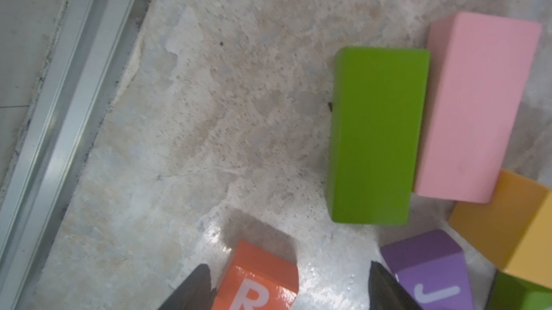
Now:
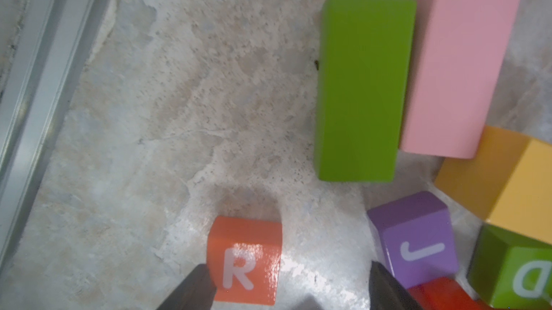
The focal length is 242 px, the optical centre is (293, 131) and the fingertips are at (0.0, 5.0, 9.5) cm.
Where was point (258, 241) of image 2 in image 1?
[271, 276]
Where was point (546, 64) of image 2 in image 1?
out of view
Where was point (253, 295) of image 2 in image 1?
out of view
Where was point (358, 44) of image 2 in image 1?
[372, 92]
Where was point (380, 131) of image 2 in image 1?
[393, 175]
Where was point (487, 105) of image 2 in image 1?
[502, 151]
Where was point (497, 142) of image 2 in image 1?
[513, 189]
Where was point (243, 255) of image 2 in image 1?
[256, 288]
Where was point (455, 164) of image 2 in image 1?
[469, 205]
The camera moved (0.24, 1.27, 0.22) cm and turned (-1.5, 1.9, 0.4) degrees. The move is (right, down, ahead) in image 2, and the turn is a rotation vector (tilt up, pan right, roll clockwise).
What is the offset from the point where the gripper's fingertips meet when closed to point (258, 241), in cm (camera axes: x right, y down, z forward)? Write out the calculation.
Match in image 1: (271, 276)
Lens distortion: small
With the camera's turn undone = (271, 276) rotated by (1.5, -1.9, -0.4) degrees = (264, 268)
Shift in y = 268 - 241 = 27 px
Pixels from centre = 268 - 131 = 137 px
Depth = (focal length × move down - pixels from centre × move ahead) / shift = (242 × 1.27 - 137 × 0.22) / 27 = (307.34 - 30.14) / 27 = 277.2 / 27 = 10.3 cm
Right of the camera ≈ -1.5 cm
Down from the camera ≈ 4.4 cm
From the fingertips = (right, down, depth) - fingertips = (-1.5, 4.4, 10.3) - (0.0, 5.0, 9.5) = (-1.5, -0.6, 0.8) cm
Between the fingers? maybe
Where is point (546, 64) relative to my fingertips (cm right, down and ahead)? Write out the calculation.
Match in image 1: out of view, so can't triangulate
Estimated depth ≈ 10.0 cm
Right of the camera ≈ 10.4 cm
Down from the camera ≈ -2.6 cm
From the fingertips = (right, down, depth) - fingertips = (10.4, -2.6, 10.0) - (0.0, 5.0, 9.5) = (10.4, -7.6, 0.5) cm
Between the fingers? no
